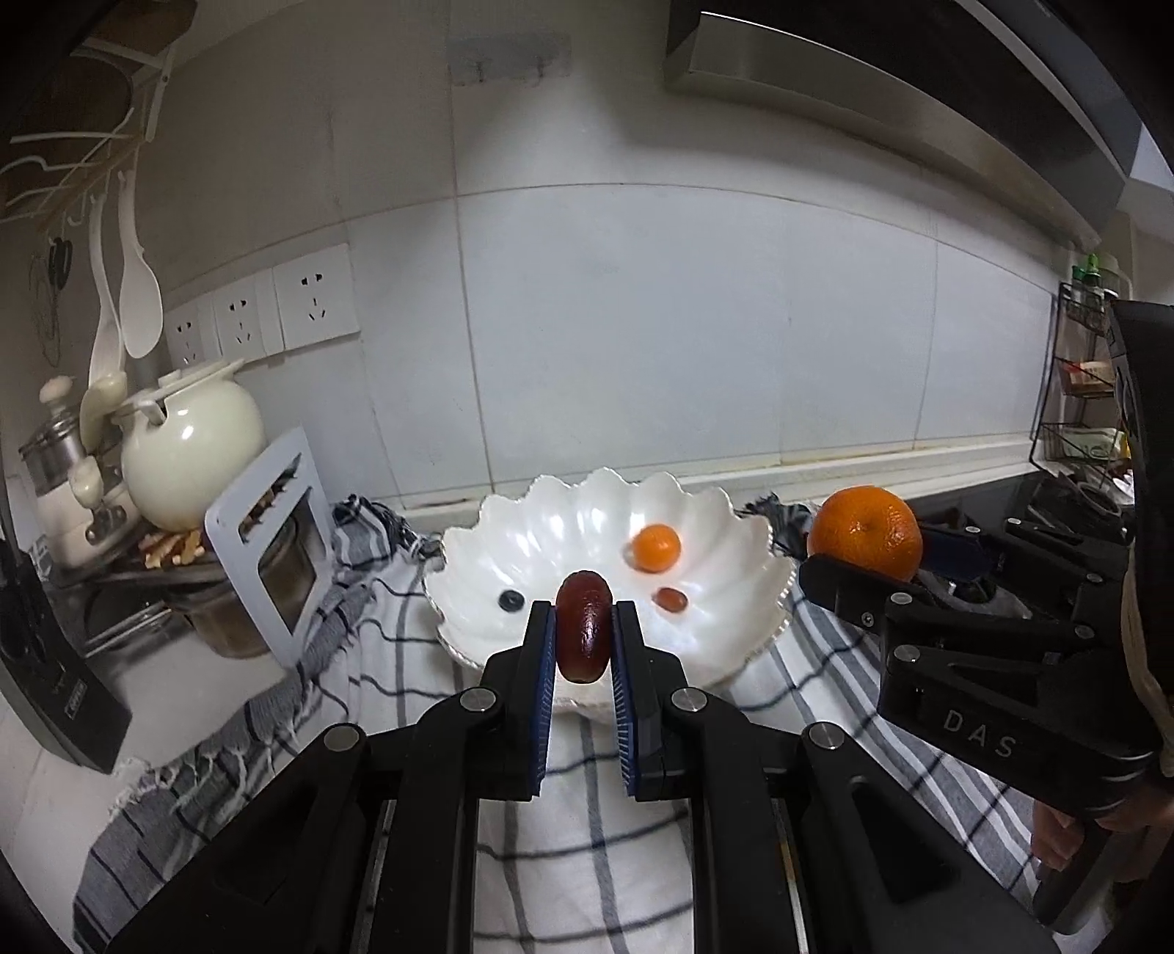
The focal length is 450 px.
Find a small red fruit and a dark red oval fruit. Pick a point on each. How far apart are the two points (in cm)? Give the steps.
Small red fruit: at (669, 599), depth ~ 36.5 cm
Dark red oval fruit: at (584, 632), depth ~ 11.5 cm
Gap in the image plane ~ 8.7 cm
Depth gap = 36.5 - 11.5 = 25.0 cm
Total distance = sqrt(gap in the image plane**2 + depth gap**2) = sqrt(8.7**2 + 25.0**2) = 26.5 cm
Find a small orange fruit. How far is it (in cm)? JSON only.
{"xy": [656, 547], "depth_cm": 39.8}
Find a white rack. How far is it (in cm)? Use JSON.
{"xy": [246, 596], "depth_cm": 26.2}
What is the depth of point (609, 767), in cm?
25.1
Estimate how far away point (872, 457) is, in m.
0.522
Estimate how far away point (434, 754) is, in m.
0.063
